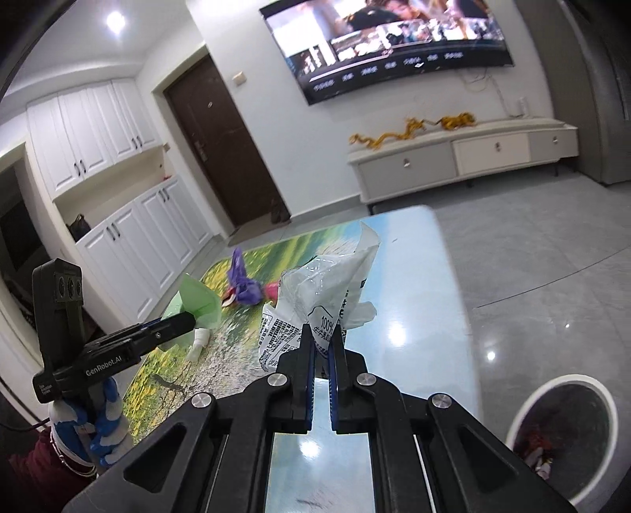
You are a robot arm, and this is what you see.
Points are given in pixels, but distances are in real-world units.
the spot at pixel (165, 189) to the spot at pixel (252, 261) dist ... 2134 mm
the spot at pixel (481, 236) depth ... 959 mm
est. distance the spot at pixel (527, 257) to the spot at pixel (346, 405) ... 1079 mm
measured depth of the spot at pixel (527, 257) ... 733 mm
